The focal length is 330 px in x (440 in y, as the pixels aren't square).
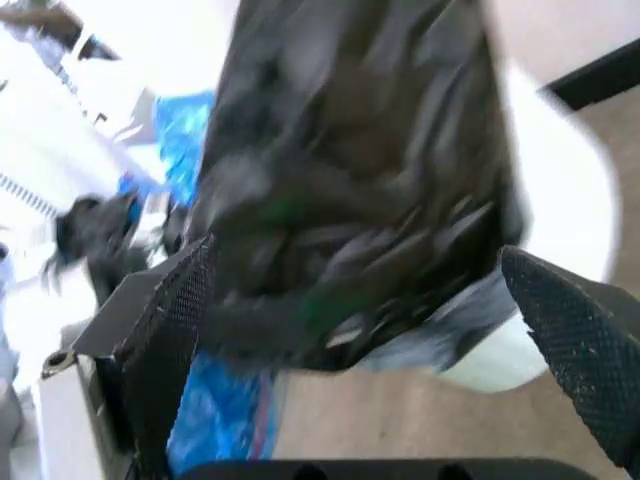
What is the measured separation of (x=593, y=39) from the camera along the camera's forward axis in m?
0.431

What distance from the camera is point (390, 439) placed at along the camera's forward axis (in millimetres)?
491

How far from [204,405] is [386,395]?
415 mm

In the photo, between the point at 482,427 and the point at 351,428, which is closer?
the point at 482,427

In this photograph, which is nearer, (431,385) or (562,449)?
(562,449)

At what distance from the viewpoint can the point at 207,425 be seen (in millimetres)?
704

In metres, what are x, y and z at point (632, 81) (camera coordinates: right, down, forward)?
(0.433, -0.162, 0.434)

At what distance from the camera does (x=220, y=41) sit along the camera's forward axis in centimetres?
62.2

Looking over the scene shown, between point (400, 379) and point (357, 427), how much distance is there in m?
0.099

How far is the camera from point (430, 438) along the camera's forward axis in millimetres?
448

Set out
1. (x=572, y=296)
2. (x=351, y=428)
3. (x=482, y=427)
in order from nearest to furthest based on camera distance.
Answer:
(x=572, y=296), (x=482, y=427), (x=351, y=428)

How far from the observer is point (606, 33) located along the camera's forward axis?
0.422m

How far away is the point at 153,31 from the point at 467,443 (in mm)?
775

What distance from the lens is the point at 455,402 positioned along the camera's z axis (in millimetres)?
443

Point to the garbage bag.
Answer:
(350, 190)

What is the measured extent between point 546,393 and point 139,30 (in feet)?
2.738

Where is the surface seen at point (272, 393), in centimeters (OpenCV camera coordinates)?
(-9.1, 24.5, 69.4)

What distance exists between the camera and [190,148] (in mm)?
687
